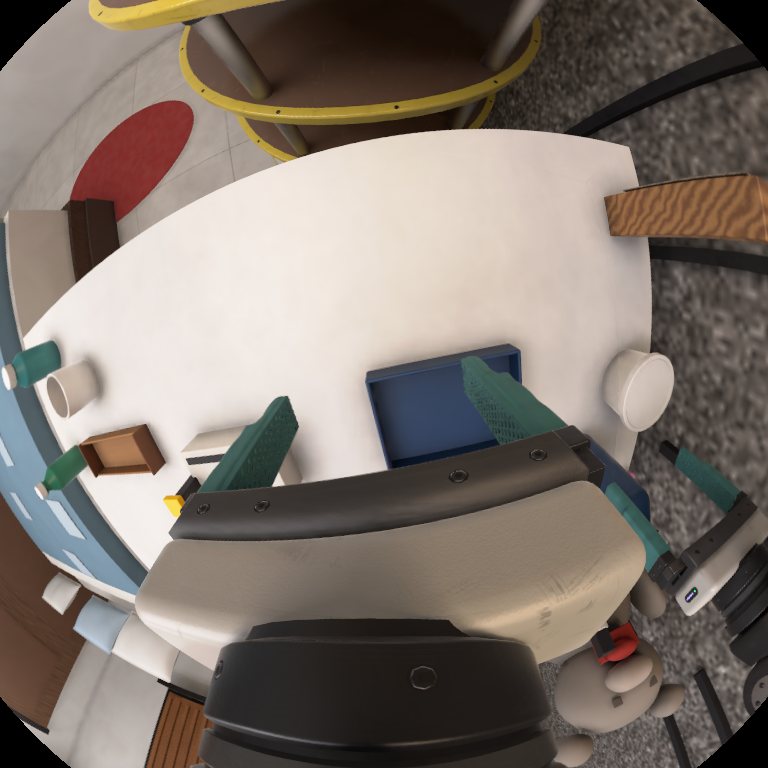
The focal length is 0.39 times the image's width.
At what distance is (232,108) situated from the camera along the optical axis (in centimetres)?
23.4

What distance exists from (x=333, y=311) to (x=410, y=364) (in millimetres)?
95

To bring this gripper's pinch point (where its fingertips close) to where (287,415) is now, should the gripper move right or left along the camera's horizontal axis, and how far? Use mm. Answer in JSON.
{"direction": "left", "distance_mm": 55}

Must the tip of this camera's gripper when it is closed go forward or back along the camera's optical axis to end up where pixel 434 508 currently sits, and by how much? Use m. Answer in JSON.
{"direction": "back", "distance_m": 0.127}

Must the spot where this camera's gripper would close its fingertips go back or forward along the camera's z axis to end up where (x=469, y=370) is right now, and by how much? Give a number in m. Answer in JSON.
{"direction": "back", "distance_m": 0.023}

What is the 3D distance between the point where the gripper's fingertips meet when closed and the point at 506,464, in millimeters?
125

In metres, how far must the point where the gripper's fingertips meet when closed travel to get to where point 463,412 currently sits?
0.17

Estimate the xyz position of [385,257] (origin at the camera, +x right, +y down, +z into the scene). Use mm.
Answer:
(1, -124, 274)

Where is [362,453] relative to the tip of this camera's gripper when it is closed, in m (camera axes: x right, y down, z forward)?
(-0.021, 0.078, 0.168)

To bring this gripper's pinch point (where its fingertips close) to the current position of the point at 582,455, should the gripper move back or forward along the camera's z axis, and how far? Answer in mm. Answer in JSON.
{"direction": "back", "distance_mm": 112}

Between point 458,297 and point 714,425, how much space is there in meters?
0.41

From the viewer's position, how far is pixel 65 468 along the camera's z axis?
0.31m

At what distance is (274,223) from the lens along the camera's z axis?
0.26m

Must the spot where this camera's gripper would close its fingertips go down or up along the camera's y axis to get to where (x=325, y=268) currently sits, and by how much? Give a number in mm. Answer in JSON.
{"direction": "up", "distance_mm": 121}

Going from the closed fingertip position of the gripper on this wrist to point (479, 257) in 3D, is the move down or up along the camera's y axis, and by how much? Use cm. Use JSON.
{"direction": "up", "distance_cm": 13.4}

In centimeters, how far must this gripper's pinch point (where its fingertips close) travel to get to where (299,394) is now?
16.6

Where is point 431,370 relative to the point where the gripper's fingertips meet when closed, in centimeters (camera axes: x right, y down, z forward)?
(5.0, -1.9, 10.0)

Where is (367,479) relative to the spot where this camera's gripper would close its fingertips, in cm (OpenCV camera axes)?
(0.0, 1.8, -11.3)

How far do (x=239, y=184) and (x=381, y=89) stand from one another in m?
0.21

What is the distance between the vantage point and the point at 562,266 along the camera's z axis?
27.3 cm
